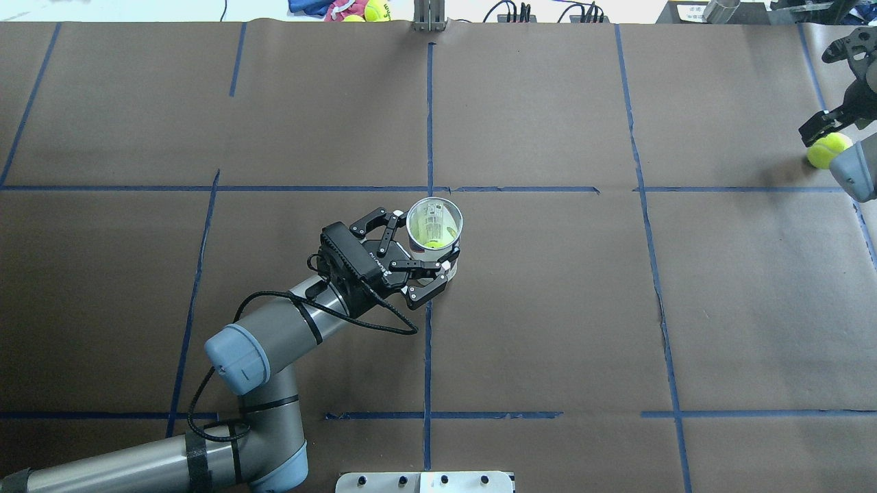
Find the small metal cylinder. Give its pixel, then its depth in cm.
(719, 11), 107.5 cm
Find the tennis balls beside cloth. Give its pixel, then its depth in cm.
(375, 10), 111.3 cm
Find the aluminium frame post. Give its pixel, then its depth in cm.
(429, 15), 99.2 cm
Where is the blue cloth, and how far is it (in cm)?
(318, 9), 117.6 cm
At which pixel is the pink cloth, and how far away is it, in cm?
(338, 10), 115.8 cm
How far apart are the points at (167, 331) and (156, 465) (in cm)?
30.6
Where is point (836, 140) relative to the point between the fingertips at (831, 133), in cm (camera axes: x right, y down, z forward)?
0.8, 1.3, -0.2
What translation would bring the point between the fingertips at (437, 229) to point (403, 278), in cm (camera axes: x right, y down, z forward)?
-4.4, 6.5, -5.9
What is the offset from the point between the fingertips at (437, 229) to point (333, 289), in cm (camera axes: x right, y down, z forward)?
-12.4, 7.6, -10.4
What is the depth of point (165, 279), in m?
0.828
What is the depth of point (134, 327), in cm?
79.8
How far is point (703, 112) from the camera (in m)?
0.965
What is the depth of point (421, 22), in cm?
100.8
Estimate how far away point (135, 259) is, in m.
0.843
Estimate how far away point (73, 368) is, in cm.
76.9
